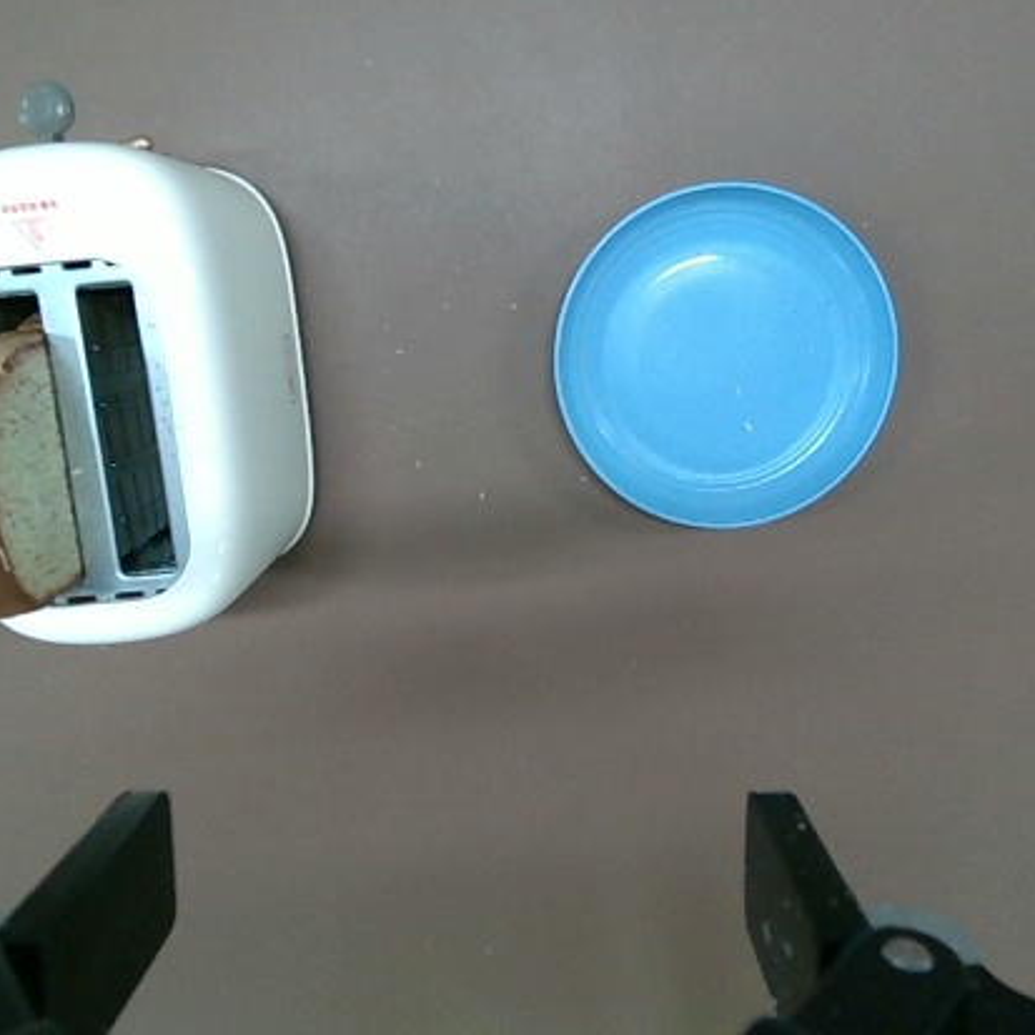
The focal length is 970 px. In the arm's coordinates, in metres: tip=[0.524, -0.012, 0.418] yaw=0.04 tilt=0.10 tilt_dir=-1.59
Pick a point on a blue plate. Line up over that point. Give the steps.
Blue plate: pixel (725, 339)
Spot straight below the gripper: (511, 414)
Error right in the image ≈ 0.127 m
Error up in the image ≈ 0.044 m
Image right, in the arm's axes = (cos(yaw), sin(yaw)) = (cos(0.04), sin(0.04)) = (0.999, 0.040)
Image up, in the arm's axes = (-sin(yaw), cos(yaw)) = (-0.040, 0.999)
Move = error right · image right + error up · image up = 0.127 · (0.999, 0.040) + 0.044 · (-0.040, 0.999) = (0.125, 0.049) m
New position = tip + move = (0.524, -0.012) + (0.125, 0.049) = (0.649, 0.037) m
Distance to move = √(0.125² + 0.049²) = 0.134 m
Lined up before the move (within 0.02 m)? 0.134 ≥ 0.02, so no
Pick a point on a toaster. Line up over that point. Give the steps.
Toaster: pixel (146, 256)
Spot straight below the gripper: (511, 414)
Error right in the image ≈ -0.149 m
Error up in the image ≈ 0.096 m
Image right, in the arm's axes = (cos(yaw), sin(yaw)) = (cos(0.04), sin(0.04)) = (0.999, 0.040)
Image up, in the arm's axes = (-sin(yaw), cos(yaw)) = (-0.040, 0.999)
Move = error right · image right + error up · image up = -0.149 · (0.999, 0.040) + 0.096 · (-0.040, 0.999) = (-0.153, 0.090) m
New position = tip + move = (0.524, -0.012) + (-0.153, 0.090) = (0.371, 0.078) m
Distance to move = √((-0.153)² + 0.090²) = 0.178 m
Lined up before the move (within 0.02 m)? 0.178 ≥ 0.02, so no
